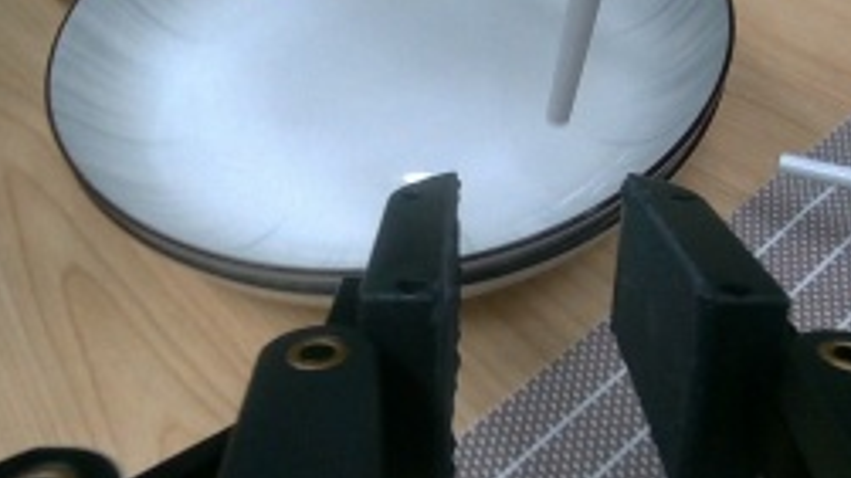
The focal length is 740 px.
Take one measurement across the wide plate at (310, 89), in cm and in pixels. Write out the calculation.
Real span ≈ 16.6 cm
Edge pixels: (60, 141), (729, 9)
Span in pixels = √((729 - 60)² + (141 - 9)²) = 682 px
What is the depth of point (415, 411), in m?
0.075
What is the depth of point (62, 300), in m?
0.188
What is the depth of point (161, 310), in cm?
18.4
